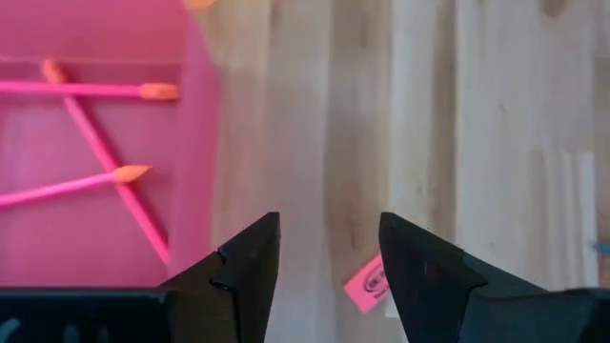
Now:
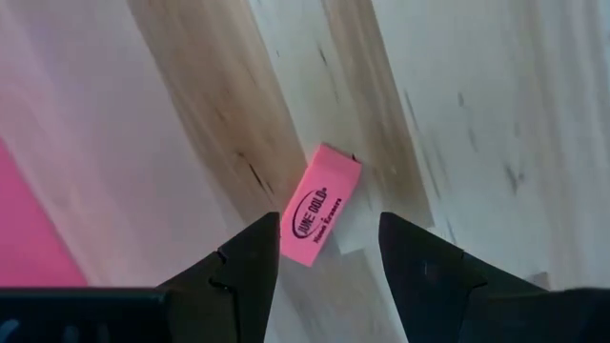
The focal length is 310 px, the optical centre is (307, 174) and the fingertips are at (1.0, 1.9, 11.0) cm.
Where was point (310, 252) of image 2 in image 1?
[369, 303]
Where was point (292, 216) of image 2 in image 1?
[365, 275]
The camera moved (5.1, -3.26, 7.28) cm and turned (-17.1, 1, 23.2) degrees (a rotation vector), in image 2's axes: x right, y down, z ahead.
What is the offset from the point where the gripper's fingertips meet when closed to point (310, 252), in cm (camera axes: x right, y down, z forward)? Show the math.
Match in image 1: (369, 303)
Lens distortion: small
Corrected for the turn = (369, 303) rotated by (17.1, -1, -23.2) degrees = (385, 175)
Parallax in y = 175 - 252 = -77 px
Pixels from centre = 175 - 174 = 1 px
Depth = (focal length · move down - pixels from centre · move ahead) / parallax = (310 · (-3.26) - 1 · 7.28) / (-77) = (-1010.6 - 7.28) / (-77) = -1017.88 / (-77) = 13.2 cm
Right of the camera = (x - centre x) · depth / focal length = (310 - 307) · 13.2 / 310 = 0.1 cm
Down from the camera = (y - centre y) · depth / focal length = (252 - 174) · 13.2 / 310 = 3.3 cm
Offset = (right, down, depth) - fingertips = (0.1, 3.3, 13.2) - (1.0, 1.9, 11.0) = (-0.9, 1.4, 2.2) cm
Between the fingers? no
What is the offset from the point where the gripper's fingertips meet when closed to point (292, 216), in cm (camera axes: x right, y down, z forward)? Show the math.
Match in image 1: (365, 275)
Lens distortion: small
Corrected for the turn = (365, 275) rotated by (17.1, -1, -23.2) degrees = (373, 153)
Parallax in x = 373 - 292 = 81 px
Pixels from centre = 373 - 307 = 66 px
Depth = (focal length · move right - pixels from centre · move ahead) / parallax = (310 · 5.1 - 66 · 7.28) / 81 = (1581 - 480.48) / 81 = 1100.52 / 81 = 13.6 cm
Right of the camera = (x - centre x) · depth / focal length = (292 - 307) · 13.6 / 310 = -0.7 cm
Down from the camera = (y - centre y) · depth / focal length = (216 - 174) · 13.6 / 310 = 1.8 cm
Offset = (right, down, depth) - fingertips = (-0.7, 1.8, 13.6) - (1.0, 1.9, 11.0) = (-1.7, -0.1, 2.6) cm
Between the fingers? no
